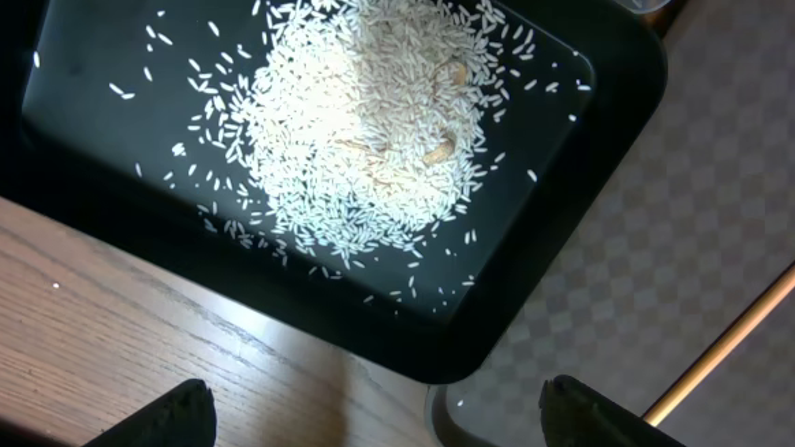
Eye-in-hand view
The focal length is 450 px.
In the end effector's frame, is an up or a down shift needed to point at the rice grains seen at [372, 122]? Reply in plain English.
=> For pointing at the rice grains seen at [372, 122], the required vertical shift in the gripper's own frame is up.
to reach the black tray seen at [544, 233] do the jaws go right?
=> yep
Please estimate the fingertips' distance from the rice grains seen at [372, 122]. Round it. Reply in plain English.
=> Right now, the rice grains seen at [372, 122] is 16cm from the gripper tips.
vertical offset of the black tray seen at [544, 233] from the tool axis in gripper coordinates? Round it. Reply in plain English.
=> For the arm to point straight at the black tray seen at [544, 233], its up/down shift in the gripper's own frame is 2cm down.
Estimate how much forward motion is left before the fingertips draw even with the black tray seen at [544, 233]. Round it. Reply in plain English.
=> The axial distance from the jaws to the black tray seen at [544, 233] is 13cm.
